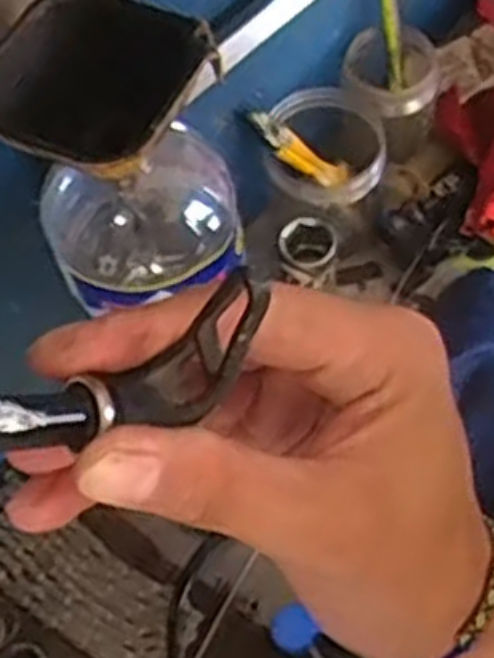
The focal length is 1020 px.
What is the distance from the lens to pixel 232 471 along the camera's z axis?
0.239m

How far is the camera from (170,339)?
0.240 metres

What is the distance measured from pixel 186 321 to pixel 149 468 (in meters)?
0.035

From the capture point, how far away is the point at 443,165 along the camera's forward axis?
846 mm

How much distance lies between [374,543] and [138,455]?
0.213 feet

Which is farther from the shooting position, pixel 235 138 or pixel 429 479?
pixel 235 138

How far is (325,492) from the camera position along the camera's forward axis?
24.9 centimetres

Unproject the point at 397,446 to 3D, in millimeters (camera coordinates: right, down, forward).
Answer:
(39, 30, 260)

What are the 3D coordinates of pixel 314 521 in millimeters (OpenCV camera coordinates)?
(16, 46, 246)

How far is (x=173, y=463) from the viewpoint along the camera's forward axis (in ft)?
0.764

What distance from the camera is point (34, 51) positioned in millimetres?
500

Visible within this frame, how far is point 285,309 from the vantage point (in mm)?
252

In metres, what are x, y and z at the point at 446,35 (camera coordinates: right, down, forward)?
(0.188, -0.277, 0.942)

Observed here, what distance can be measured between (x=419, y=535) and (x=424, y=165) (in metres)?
0.631

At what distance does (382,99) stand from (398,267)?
0.442 feet

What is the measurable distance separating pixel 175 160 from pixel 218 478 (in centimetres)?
39.4

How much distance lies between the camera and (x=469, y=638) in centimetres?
28.0

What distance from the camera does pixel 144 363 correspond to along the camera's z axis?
24.0 cm
